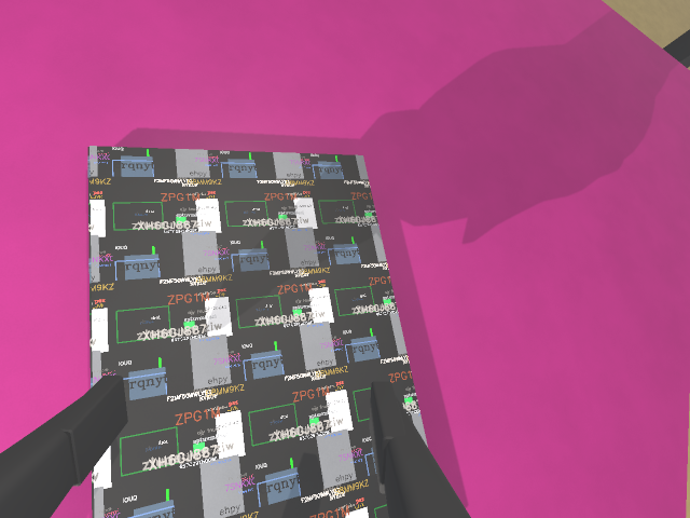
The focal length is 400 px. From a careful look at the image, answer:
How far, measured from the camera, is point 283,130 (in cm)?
27.3

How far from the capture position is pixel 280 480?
18.9 centimetres

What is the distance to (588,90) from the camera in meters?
0.433

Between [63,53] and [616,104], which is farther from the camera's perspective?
[616,104]

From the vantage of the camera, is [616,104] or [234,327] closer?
[234,327]

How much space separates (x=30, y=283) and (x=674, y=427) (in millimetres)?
445

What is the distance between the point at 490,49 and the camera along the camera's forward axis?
1.286ft

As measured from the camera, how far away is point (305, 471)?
7.65 inches

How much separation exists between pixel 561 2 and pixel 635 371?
15.92 inches

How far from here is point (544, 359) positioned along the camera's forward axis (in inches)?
11.69

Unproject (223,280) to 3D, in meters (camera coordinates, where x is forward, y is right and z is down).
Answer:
(0.208, -0.065, 0.011)

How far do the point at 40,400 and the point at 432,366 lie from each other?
0.213 meters

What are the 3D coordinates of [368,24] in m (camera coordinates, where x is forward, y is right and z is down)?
(0.339, 0.018, -0.197)

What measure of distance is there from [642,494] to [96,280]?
37.5 centimetres

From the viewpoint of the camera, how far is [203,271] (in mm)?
205

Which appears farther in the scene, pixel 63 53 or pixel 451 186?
pixel 451 186

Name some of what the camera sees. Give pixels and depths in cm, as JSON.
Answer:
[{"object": "book", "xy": [240, 332], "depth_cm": 20.3}]

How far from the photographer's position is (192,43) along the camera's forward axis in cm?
26.7
